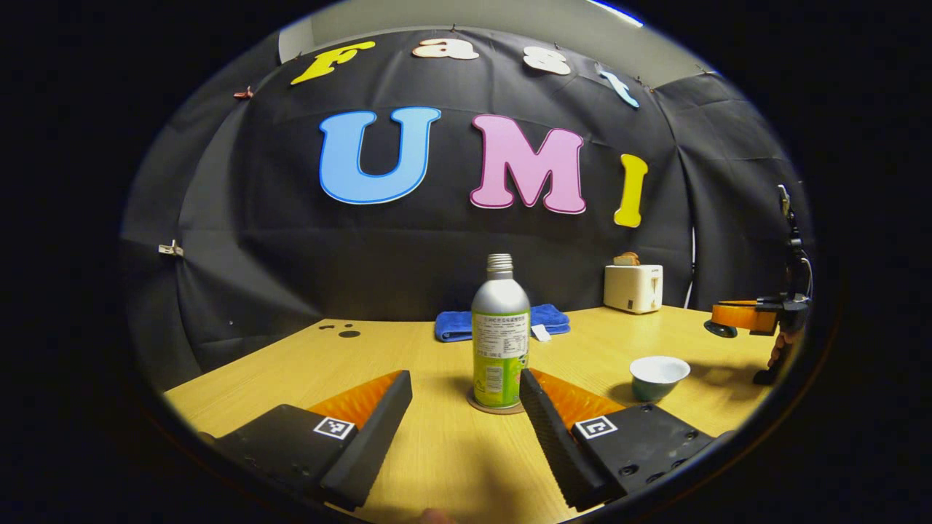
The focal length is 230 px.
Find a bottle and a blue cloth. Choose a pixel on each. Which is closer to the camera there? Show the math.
Bottle: at (499, 303), depth ≈ 22.9 cm
Blue cloth: at (454, 321), depth ≈ 57.6 cm
Depths: 22.9 < 57.6
Answer: bottle
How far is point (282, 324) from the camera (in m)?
0.52
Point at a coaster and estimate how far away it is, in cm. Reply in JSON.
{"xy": [512, 410], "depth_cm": 22.1}
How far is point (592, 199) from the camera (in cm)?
66.0
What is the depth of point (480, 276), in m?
0.63
